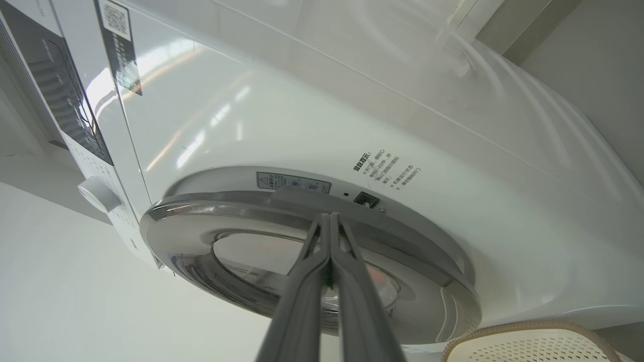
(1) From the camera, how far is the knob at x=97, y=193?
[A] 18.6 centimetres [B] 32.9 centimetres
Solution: B
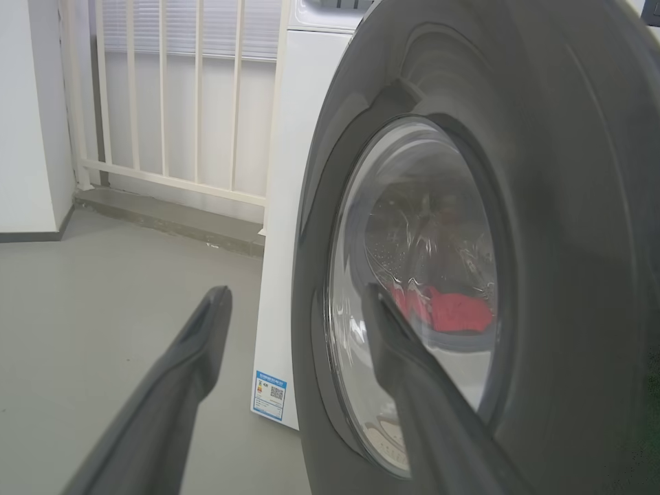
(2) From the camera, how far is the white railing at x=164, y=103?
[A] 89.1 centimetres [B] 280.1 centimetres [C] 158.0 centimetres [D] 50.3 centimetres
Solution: C
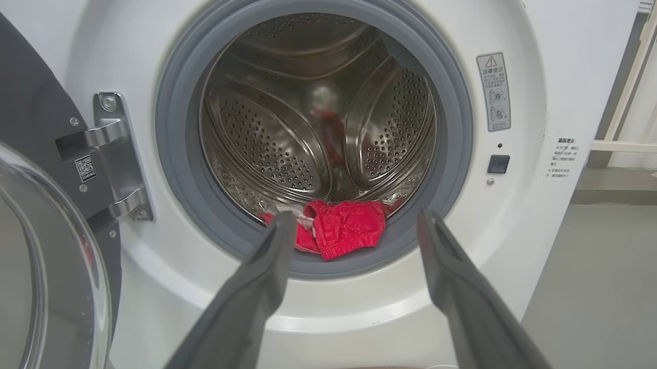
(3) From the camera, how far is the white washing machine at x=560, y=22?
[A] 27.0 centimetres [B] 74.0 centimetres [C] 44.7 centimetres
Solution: A
